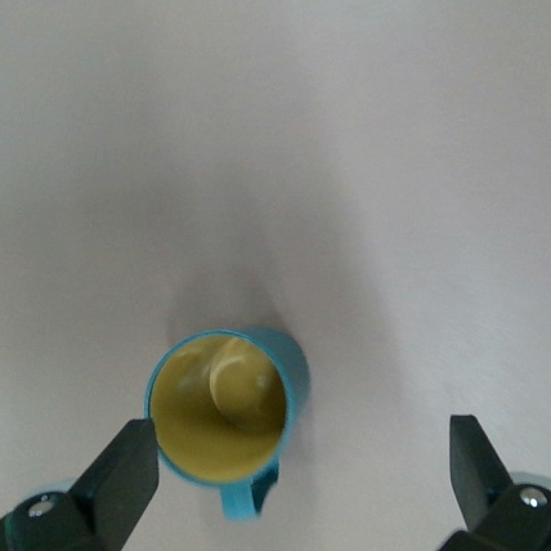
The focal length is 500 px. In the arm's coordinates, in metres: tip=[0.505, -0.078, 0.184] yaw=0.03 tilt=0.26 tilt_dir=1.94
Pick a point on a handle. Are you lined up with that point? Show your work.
Handle: pixel (243, 498)
Spot straight below the gripper: (343, 362)
Error right in the picture ≈ -0.048 m
Error up in the picture ≈ -0.062 m
Picture right, in the arm's axes = (cos(yaw), sin(yaw)) = (cos(0.03), sin(0.03)) = (1.000, 0.030)
Picture up, in the arm's axes = (-sin(yaw), cos(yaw)) = (-0.030, 1.000)
Move = error right · picture right + error up · picture up = -0.048 · (1.000, 0.030) + (-0.062) · (-0.030, 1.000) = (-0.046, -0.063) m
Goal = tip + move = (0.505, -0.078) + (-0.046, -0.063) = (0.459, -0.141) m
Distance to move = √((-0.046)² + (-0.063)²) = 0.078 m
Lined up (within 0.02 m)? 0.078 ≥ 0.02, so no
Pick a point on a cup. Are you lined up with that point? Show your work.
Cup: pixel (225, 395)
Spot straight below the gripper: (343, 362)
Error right in the picture ≈ -0.084 m
Error up in the picture ≈ -0.022 m
Picture right, in the arm's axes = (cos(yaw), sin(yaw)) = (cos(0.03), sin(0.03)) = (1.000, 0.030)
Picture up, in the arm's axes = (-sin(yaw), cos(yaw)) = (-0.030, 1.000)
Move = error right · picture right + error up · picture up = -0.084 · (1.000, 0.030) + (-0.022) · (-0.030, 1.000) = (-0.083, -0.025) m
Goal = tip + move = (0.505, -0.078) + (-0.083, -0.025) = (0.422, -0.103) m
Distance to move = √((-0.083)² + (-0.025)²) = 0.087 m
Lined up (within 0.02 m)? 0.087 ≥ 0.02, so no
